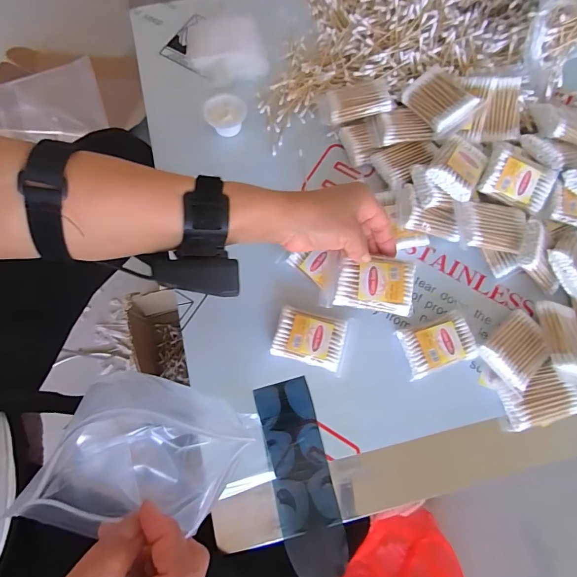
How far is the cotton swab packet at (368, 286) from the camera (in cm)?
37.5
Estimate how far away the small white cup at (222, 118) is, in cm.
49.9
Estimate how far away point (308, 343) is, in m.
0.41
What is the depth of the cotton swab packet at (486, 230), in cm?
43.4
